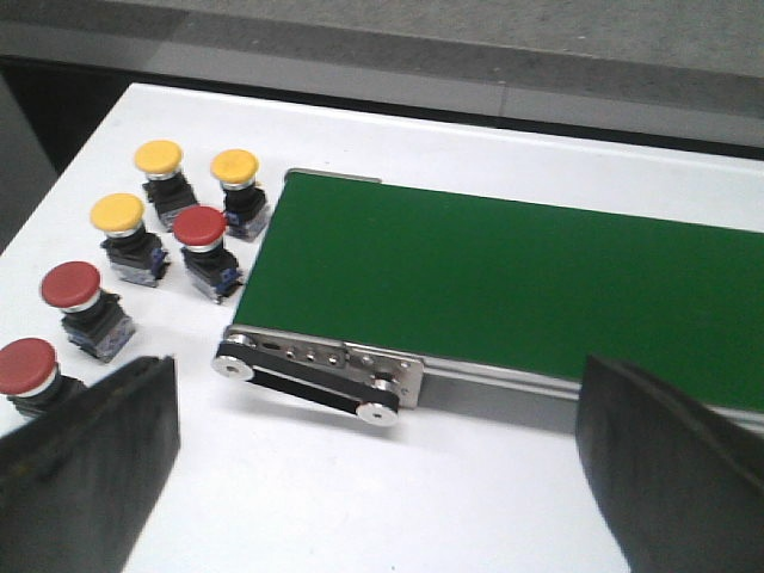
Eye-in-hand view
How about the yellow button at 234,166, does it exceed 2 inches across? No
